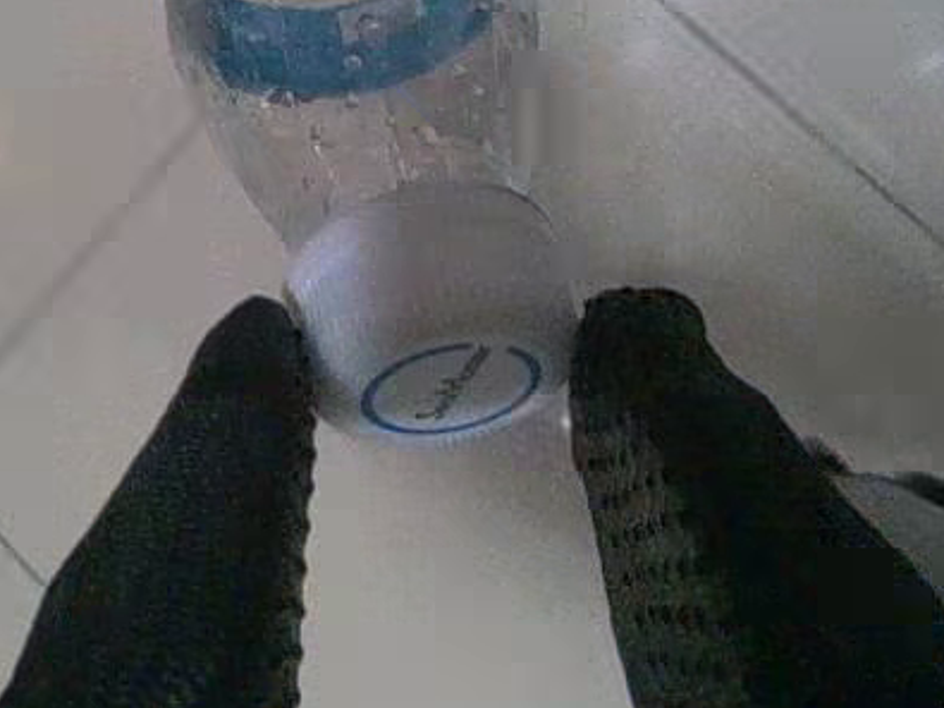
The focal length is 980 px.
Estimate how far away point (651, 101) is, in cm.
57.0
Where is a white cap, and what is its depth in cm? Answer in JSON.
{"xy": [436, 304], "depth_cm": 9.3}
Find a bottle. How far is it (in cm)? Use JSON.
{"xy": [402, 226], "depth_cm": 9.7}
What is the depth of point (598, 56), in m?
0.573
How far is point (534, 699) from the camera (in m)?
0.582
